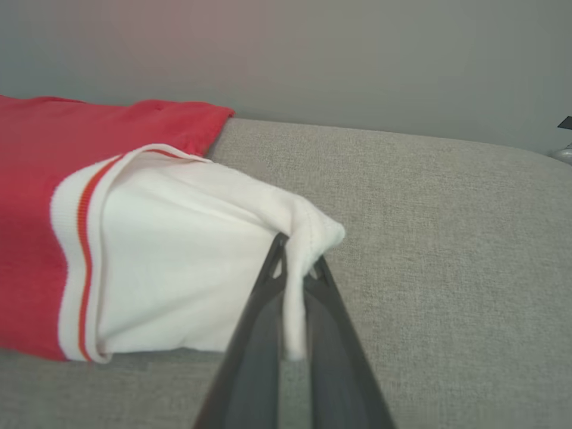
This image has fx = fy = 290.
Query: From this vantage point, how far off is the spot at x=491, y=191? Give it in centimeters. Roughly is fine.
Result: 23 centimeters, roughly.
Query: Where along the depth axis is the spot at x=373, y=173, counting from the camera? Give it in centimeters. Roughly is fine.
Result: Somewhere near 23 centimeters.
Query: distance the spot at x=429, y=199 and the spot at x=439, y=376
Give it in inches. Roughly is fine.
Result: About 5 inches, straight-line.
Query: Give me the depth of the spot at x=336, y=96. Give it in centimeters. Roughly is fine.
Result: 41 centimeters.
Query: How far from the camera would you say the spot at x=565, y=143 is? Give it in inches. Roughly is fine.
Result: Estimated at 16 inches.
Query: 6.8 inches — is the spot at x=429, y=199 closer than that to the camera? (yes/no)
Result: no
